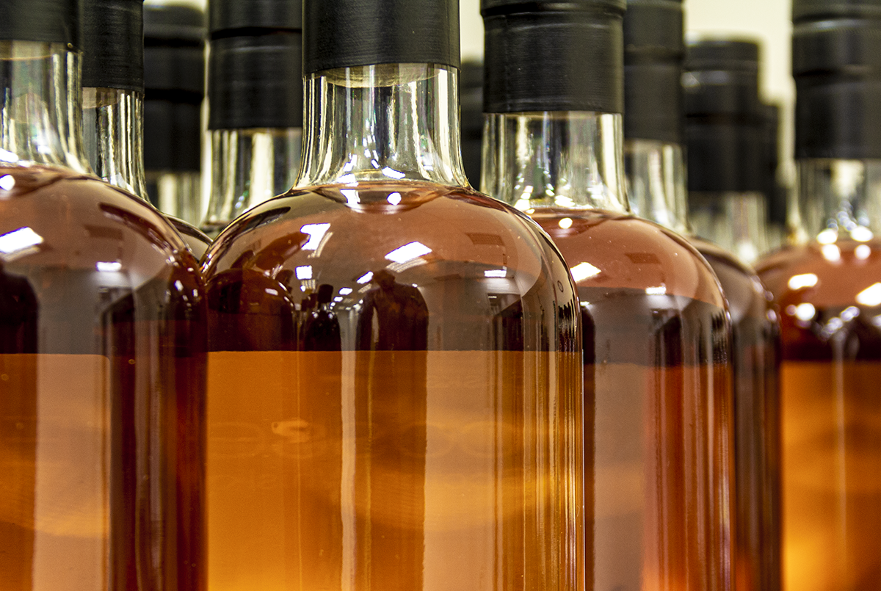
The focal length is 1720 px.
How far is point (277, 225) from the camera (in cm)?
36.8
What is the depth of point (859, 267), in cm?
52.1
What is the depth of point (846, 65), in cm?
52.7
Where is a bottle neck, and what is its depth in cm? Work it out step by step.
Position in the image: (383, 125)
Edge pixels: (305, 128), (457, 122)
Apparent size = sqrt((457 - 305)^2 + (128 - 122)^2) = 152 px
Actual size ≈ 3.4 cm
Distance = focal length * actual size / apparent size = 1720 * 3.4 / 152 = 38.5 cm
